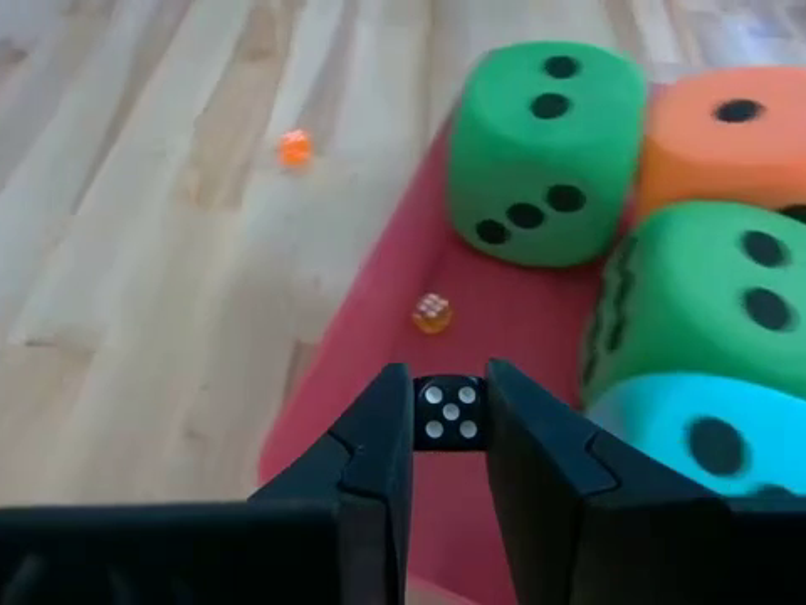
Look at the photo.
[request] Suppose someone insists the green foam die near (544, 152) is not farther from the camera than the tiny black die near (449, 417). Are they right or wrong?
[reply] wrong
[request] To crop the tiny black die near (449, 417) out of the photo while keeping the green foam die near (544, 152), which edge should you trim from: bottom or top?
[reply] bottom
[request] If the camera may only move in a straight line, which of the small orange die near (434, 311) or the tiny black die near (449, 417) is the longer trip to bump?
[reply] the small orange die
